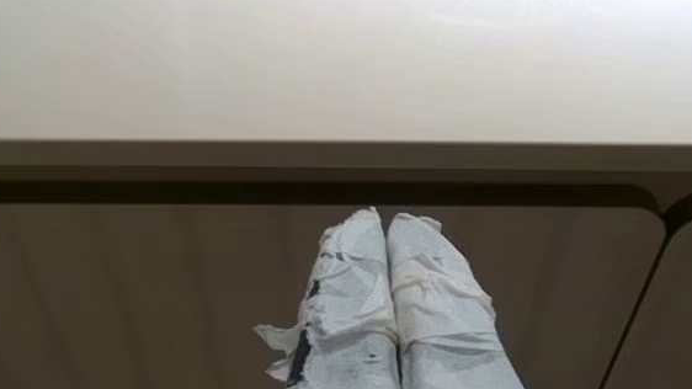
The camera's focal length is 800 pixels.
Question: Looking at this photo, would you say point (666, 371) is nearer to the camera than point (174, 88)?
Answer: no

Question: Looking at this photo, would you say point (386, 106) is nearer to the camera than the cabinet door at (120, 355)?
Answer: yes

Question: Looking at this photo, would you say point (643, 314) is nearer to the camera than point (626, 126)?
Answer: no

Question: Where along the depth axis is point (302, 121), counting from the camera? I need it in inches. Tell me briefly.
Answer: The z-distance from the camera to point (302, 121) is 14 inches.

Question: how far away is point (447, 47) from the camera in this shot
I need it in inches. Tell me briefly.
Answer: Point (447, 47) has a depth from the camera of 16 inches.

